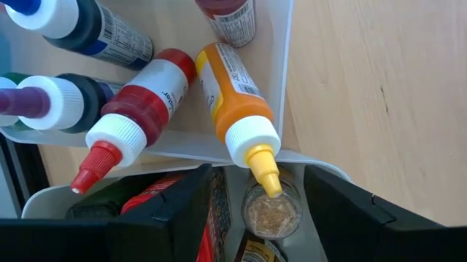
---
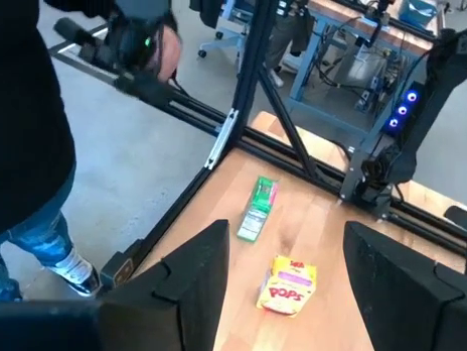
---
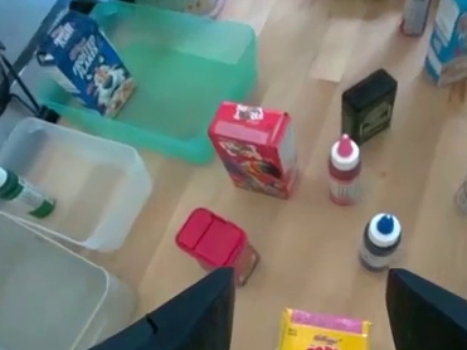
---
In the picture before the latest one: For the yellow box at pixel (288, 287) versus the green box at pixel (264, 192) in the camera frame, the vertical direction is down.
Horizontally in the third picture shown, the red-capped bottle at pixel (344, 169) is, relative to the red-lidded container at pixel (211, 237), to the right.
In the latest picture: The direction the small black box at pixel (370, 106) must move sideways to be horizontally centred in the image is left.
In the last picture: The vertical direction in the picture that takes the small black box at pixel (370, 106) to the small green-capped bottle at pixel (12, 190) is down.
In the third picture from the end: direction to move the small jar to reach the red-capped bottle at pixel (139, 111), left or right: left
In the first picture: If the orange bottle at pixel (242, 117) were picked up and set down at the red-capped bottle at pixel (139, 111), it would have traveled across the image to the left.
